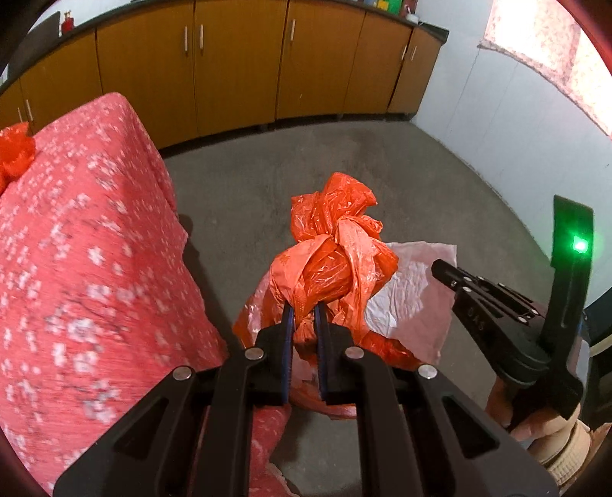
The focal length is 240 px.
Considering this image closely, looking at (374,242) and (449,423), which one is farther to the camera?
(374,242)

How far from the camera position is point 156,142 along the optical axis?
80.6 cm

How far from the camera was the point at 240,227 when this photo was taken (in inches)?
29.08

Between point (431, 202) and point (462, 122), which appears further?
point (462, 122)

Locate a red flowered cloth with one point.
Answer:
[77, 249]

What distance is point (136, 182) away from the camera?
0.204 meters

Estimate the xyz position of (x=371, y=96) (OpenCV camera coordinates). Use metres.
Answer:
(0.401, -0.920, 1.172)

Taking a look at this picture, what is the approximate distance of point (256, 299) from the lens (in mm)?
317

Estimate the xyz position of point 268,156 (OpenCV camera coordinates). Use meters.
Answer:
(-0.164, -0.402, 0.974)

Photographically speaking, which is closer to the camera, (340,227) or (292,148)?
(340,227)

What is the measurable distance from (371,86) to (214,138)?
36.74 inches

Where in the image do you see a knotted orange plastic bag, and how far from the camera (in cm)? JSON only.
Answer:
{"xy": [329, 260], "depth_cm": 11.5}

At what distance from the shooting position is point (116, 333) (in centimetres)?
7.1

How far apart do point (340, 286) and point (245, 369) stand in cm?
6.1

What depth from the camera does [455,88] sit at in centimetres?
107.7

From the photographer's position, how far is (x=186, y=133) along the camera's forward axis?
86.5cm

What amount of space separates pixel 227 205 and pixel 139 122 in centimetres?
47.8

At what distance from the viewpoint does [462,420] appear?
0.139ft

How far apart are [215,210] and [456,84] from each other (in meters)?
1.677

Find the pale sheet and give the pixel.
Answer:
[406, 298]
